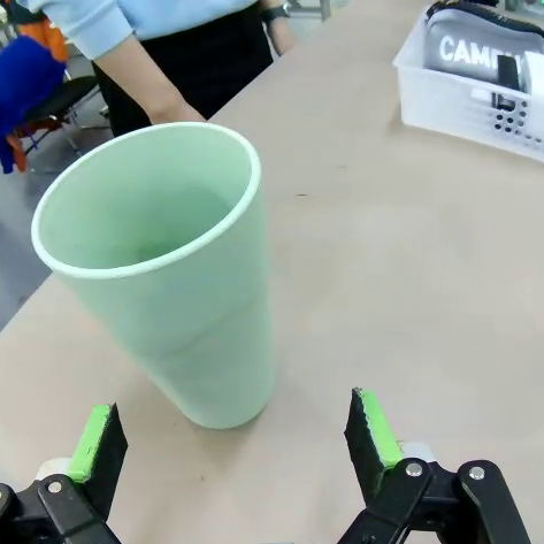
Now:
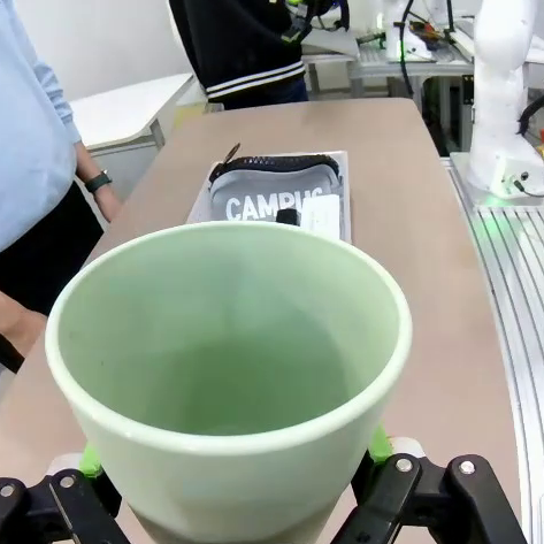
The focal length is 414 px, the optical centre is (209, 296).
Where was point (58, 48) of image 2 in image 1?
out of view
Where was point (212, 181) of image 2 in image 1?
[429, 15]
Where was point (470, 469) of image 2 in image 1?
on the gripper
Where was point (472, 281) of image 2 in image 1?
out of view
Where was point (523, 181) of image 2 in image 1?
out of view
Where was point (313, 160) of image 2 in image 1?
[525, 26]
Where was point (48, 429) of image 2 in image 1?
hidden
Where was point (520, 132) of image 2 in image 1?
out of view
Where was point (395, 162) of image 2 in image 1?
out of view
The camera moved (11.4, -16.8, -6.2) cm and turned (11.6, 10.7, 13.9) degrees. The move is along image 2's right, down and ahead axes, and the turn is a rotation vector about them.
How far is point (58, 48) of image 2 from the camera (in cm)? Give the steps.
In image 1: out of view, so can't triangulate
Estimated depth ≈ 243.1 cm
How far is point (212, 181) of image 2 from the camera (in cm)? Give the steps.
In image 1: (429, 15)
Lens distortion: too large to triangulate
Estimated depth ≈ 58.4 cm
